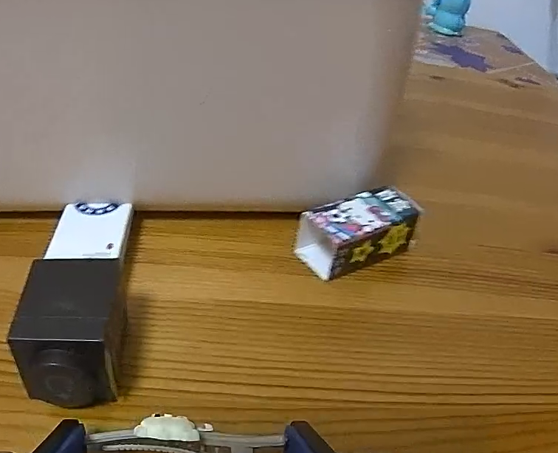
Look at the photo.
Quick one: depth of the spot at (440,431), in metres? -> Around 0.175m.
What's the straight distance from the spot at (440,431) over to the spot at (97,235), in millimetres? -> ~154mm
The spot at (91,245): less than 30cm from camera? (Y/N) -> Y.
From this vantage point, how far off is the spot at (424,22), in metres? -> About 0.620m from the camera.
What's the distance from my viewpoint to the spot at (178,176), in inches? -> It's roughly 9.3in from the lens.
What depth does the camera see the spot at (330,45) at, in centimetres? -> Looks like 20.2cm.
